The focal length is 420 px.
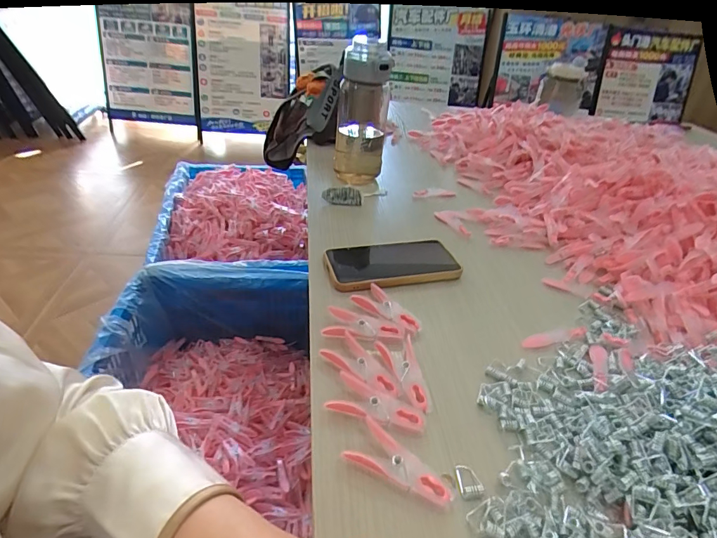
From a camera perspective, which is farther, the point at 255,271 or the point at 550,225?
the point at 255,271

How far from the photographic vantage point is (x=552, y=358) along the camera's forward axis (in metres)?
0.407

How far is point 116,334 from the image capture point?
84.4 cm

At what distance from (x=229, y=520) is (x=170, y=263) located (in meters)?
0.884

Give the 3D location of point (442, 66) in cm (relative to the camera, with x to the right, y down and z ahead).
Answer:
(47.1, -113.9, 238.9)

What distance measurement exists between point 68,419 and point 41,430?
15mm

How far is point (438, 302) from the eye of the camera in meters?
0.482

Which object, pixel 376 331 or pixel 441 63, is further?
pixel 441 63

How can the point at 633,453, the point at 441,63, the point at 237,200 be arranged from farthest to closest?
the point at 441,63
the point at 237,200
the point at 633,453

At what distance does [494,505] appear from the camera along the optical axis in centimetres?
28.3

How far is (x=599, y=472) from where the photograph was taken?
0.979 ft

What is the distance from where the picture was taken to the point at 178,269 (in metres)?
0.993

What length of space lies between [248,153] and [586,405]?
2.682 m

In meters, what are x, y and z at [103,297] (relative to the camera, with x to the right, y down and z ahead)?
(-0.890, 0.100, 1.474)

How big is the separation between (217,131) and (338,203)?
2312 millimetres

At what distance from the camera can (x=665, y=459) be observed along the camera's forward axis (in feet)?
0.976

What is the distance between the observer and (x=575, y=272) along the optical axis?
0.529 m

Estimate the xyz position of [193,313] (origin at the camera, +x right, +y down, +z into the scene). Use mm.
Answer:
(-406, 110, 1043)

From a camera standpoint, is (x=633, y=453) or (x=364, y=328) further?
(x=364, y=328)

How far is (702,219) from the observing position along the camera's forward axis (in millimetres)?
547

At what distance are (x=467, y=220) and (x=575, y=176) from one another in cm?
20.5

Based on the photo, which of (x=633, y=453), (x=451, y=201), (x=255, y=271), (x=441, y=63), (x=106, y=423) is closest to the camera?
(x=106, y=423)

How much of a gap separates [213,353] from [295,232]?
40.7 centimetres
